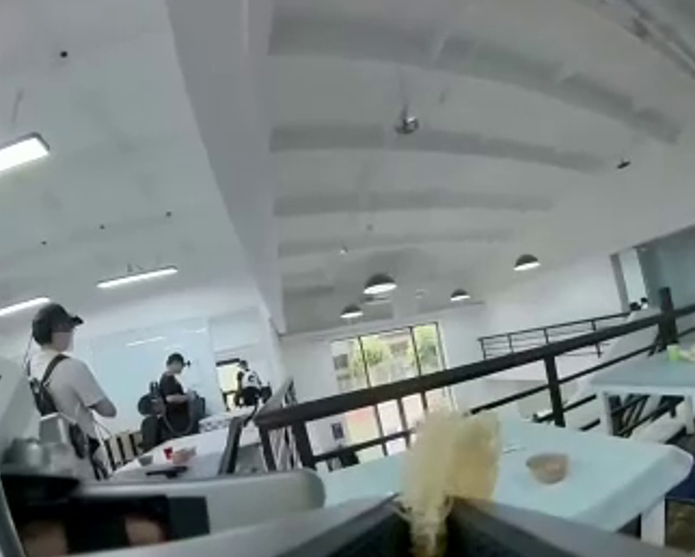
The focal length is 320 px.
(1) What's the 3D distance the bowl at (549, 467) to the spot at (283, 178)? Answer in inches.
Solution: Around 168.4in.
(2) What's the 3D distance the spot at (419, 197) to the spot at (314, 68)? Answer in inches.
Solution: Around 113.2in.
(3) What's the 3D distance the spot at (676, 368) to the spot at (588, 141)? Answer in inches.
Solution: Around 171.1in.
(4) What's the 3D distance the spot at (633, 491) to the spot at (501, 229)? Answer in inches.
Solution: Around 264.8in.
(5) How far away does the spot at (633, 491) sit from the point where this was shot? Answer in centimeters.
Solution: Around 43.0cm.
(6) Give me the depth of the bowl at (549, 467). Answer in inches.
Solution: The depth is 23.2in.
